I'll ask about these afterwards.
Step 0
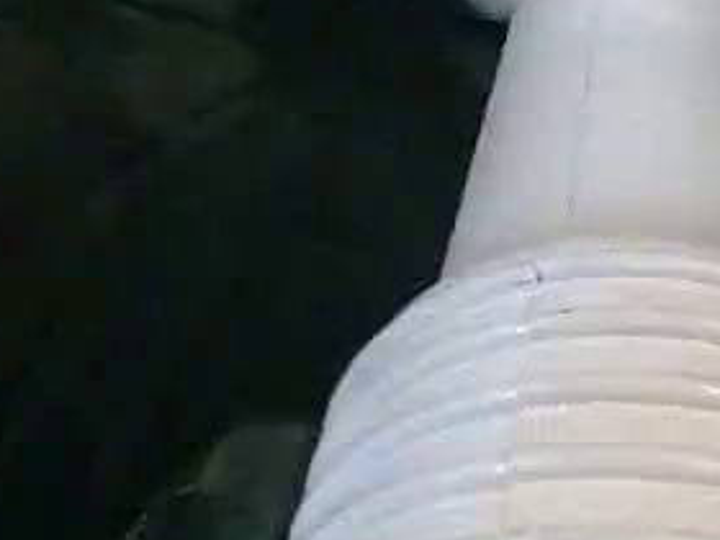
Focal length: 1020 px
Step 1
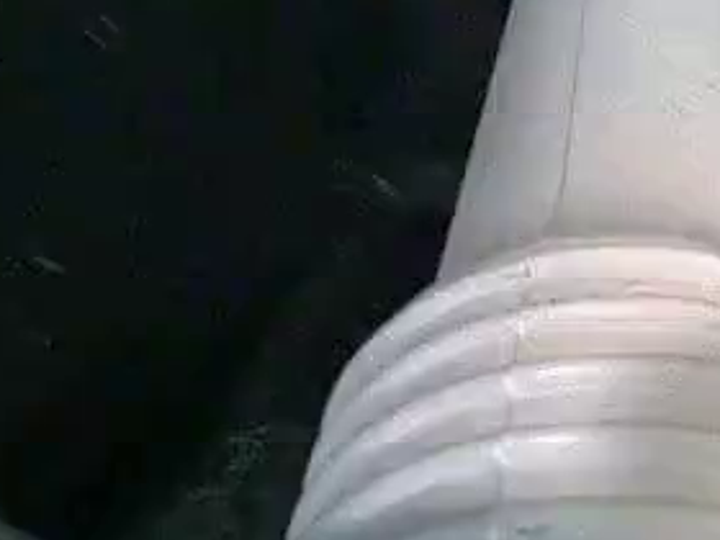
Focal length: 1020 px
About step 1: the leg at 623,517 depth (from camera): 5.9 cm
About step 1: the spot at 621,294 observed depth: 7.2 cm
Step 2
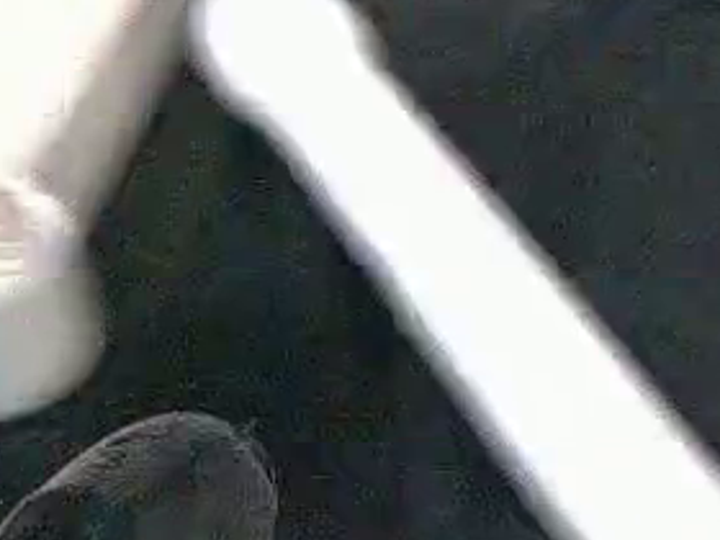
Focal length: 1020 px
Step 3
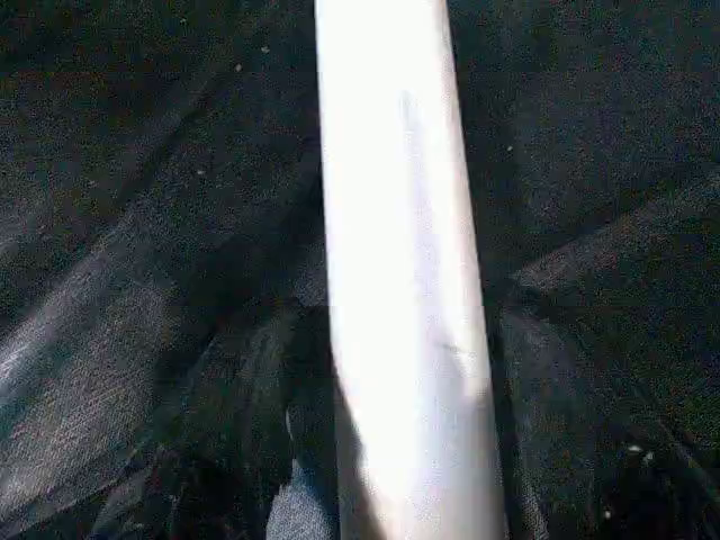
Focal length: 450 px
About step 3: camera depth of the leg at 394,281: 8.4 cm
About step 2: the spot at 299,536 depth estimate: 21.5 cm
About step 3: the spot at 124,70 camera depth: 13.1 cm
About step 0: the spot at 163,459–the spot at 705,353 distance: 21.5 cm
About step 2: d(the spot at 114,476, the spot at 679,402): 17.4 cm
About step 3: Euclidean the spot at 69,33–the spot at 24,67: 1.7 cm
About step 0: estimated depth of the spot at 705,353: 6.8 cm
